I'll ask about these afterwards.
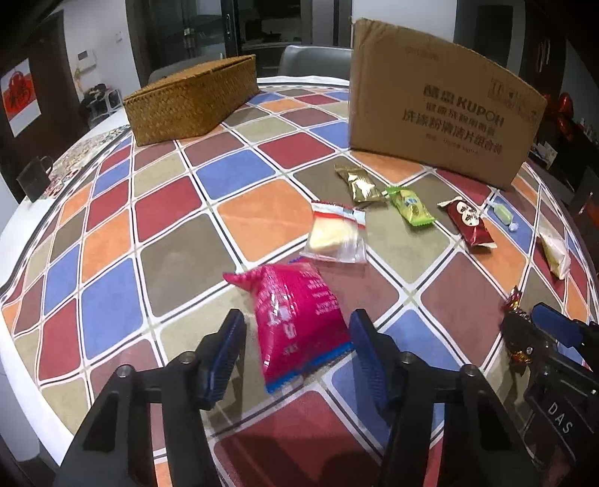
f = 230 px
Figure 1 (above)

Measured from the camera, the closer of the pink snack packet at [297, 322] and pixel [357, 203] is the pink snack packet at [297, 322].
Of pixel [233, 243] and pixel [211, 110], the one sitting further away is pixel [211, 110].
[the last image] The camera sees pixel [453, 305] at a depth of 4.9 inches.
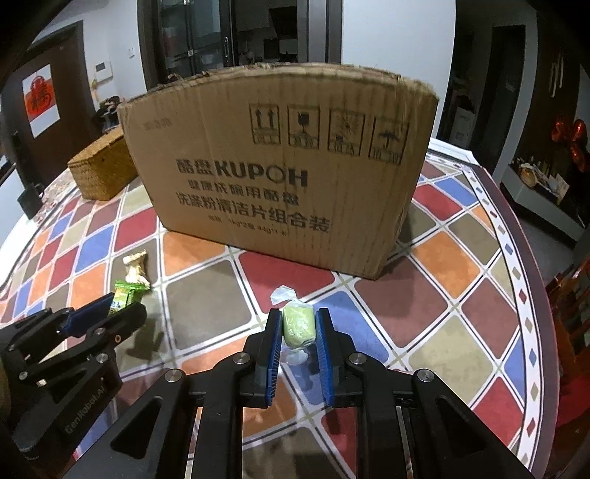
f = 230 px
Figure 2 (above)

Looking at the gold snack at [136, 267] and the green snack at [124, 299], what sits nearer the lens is the green snack.
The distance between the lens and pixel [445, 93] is 31.1 inches.
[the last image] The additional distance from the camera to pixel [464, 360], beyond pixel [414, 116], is 2.0 inches.
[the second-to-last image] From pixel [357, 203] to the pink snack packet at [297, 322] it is 4.8 inches.
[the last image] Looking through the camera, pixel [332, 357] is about 3.0 inches away.
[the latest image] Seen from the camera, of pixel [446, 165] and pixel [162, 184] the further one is pixel [446, 165].
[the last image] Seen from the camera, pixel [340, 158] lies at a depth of 4.3 inches.
